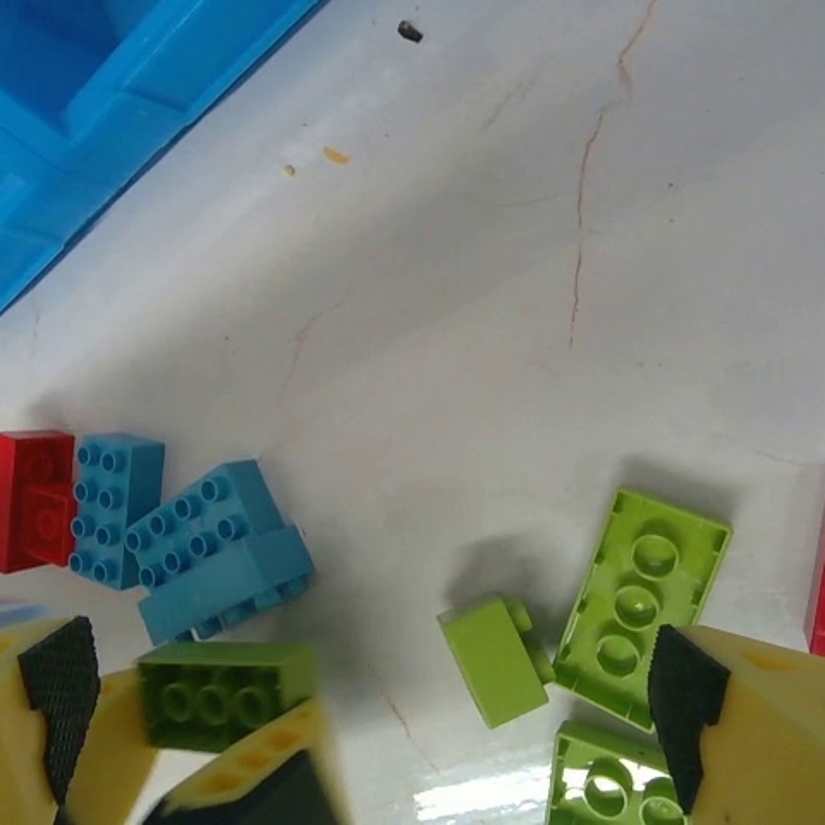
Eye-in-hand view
Query: Keeping the blue lego @ (117, 488) visible while masking the blue brick @ (255, 574), from which side of the image should a card slide in: right or left?
A. left
B. right
Result: B
Query: Asked which side of the blue lego @ (117, 488) the blue brick @ (255, 574) is on, which answer would be the truth, left or right?
A. left
B. right
Result: B
